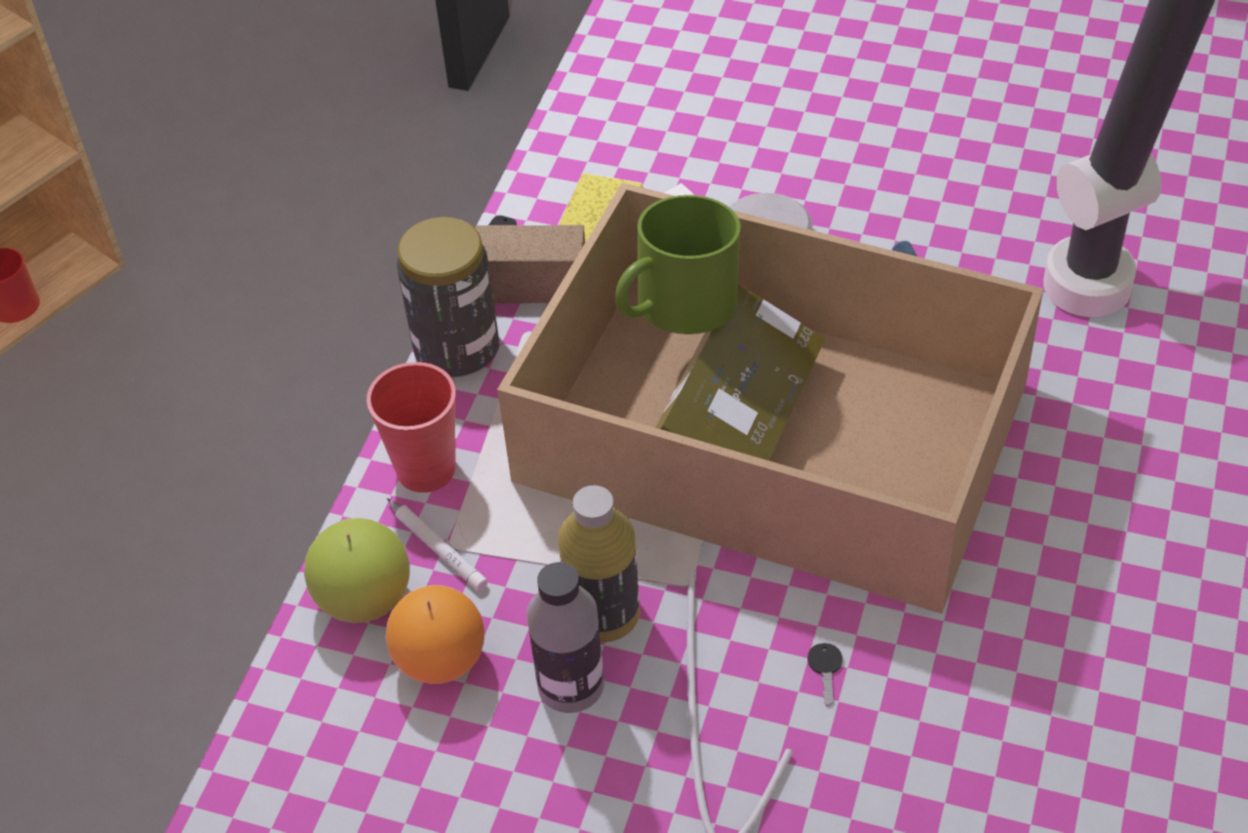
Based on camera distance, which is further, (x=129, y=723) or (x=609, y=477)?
(x=129, y=723)

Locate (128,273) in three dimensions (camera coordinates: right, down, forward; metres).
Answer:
(-0.816, -0.235, 3.040)

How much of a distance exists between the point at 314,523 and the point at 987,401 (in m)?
1.335

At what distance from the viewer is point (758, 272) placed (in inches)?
64.73

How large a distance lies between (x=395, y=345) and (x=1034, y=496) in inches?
60.81

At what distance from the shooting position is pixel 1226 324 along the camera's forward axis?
65.39 inches

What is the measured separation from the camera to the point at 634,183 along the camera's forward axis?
1772 millimetres

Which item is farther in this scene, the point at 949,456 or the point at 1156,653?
the point at 949,456

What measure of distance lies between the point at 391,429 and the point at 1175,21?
68.9 centimetres

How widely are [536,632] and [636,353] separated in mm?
380

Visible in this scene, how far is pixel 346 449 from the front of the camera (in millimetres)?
2776

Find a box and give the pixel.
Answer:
(744,379)

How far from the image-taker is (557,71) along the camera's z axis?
1.932 metres

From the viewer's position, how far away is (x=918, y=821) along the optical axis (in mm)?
1358

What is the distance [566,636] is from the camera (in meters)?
1.353

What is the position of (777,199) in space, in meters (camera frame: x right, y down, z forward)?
(0.145, -0.205, 1.741)

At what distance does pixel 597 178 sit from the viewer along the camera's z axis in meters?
1.778

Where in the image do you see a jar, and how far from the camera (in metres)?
(448, 296), 1.575 metres

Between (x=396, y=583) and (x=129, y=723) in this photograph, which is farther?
(x=129, y=723)
